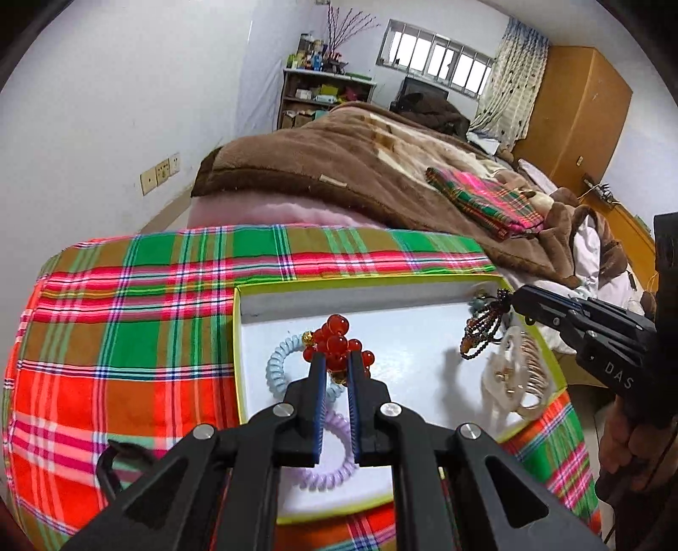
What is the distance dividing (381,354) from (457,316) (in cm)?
10.0

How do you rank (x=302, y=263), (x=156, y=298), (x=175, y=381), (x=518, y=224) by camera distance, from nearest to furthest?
(x=175, y=381) < (x=156, y=298) < (x=302, y=263) < (x=518, y=224)

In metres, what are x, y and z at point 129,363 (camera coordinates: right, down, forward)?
(-0.154, 0.054, 0.145)

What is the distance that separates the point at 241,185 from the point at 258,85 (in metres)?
1.567

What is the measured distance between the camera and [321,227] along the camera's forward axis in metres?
0.294

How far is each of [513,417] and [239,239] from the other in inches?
12.54

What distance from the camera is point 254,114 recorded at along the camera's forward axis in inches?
55.25

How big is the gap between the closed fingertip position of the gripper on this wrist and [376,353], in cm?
7.6

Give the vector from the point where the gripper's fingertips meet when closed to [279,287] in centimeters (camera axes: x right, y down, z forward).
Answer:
(-4.0, -3.8, 5.6)

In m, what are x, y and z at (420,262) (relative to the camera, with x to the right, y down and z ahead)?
(0.099, -0.034, 0.291)

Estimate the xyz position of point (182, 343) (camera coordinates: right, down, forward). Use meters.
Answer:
(-0.115, 0.039, 0.170)

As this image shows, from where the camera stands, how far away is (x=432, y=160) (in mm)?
742

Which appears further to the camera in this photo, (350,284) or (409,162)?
(409,162)

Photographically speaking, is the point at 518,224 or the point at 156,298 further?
the point at 518,224

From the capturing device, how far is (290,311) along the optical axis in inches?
7.94

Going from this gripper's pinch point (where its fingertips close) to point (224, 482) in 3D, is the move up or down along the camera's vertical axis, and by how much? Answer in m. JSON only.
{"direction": "down", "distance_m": 0.018}

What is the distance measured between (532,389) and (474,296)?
0.132 metres

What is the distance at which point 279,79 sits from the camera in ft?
4.894

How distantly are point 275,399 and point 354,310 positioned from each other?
100mm

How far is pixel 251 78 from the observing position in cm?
115.2

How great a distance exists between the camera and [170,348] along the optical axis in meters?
0.164

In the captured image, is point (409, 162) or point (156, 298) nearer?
point (156, 298)

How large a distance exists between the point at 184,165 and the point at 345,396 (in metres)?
1.253

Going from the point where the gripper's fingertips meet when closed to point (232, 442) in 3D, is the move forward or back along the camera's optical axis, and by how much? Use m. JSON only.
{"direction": "back", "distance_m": 0.069}

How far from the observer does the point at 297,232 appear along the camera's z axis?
11.00 inches

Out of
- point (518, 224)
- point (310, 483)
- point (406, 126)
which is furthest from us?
point (406, 126)

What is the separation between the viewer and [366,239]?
29.4 cm
